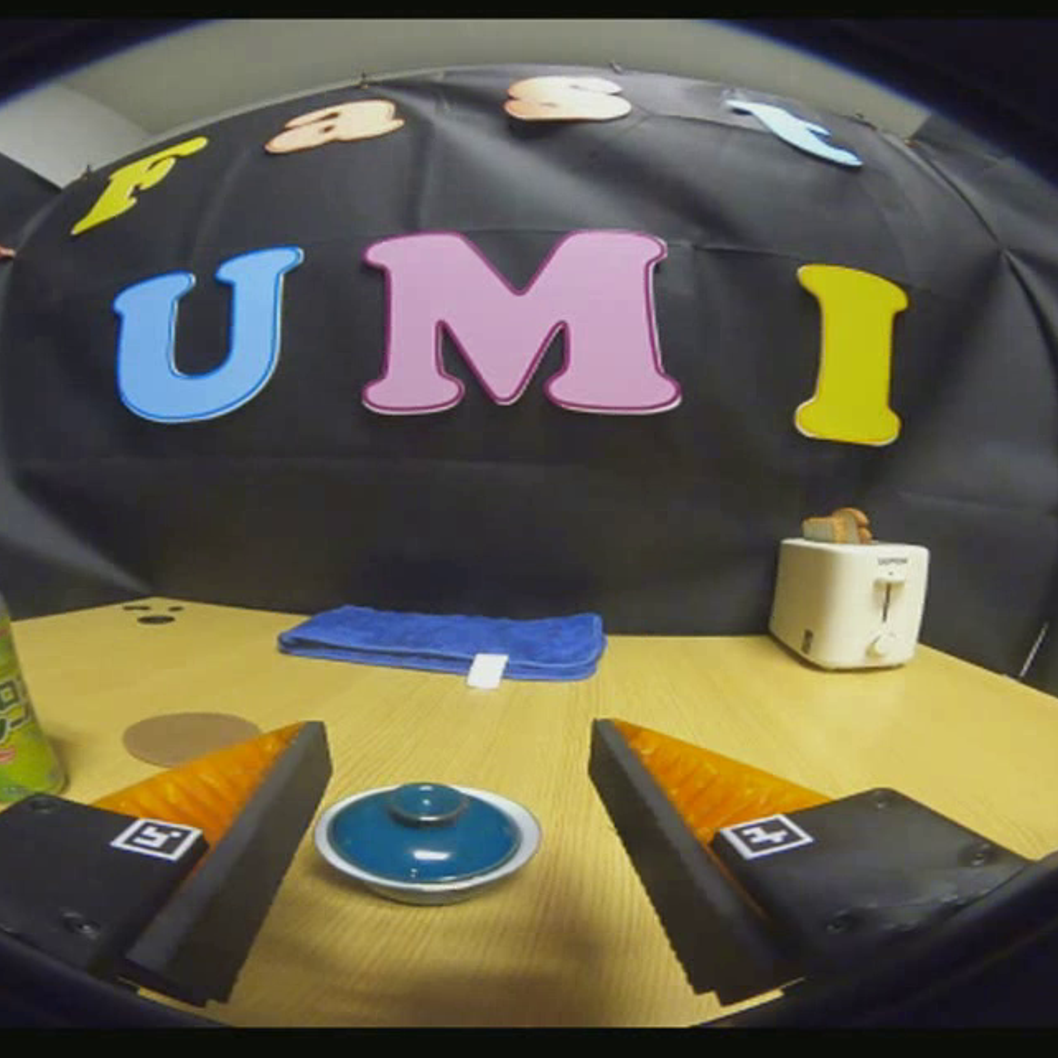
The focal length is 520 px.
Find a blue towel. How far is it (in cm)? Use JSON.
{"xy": [371, 636], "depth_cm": 57.3}
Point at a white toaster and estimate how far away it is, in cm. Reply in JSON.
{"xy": [847, 595], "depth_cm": 40.8}
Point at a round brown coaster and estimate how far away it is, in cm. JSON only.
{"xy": [167, 740], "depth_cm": 30.0}
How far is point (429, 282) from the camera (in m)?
0.532
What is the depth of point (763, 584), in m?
0.582
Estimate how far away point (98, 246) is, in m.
0.533
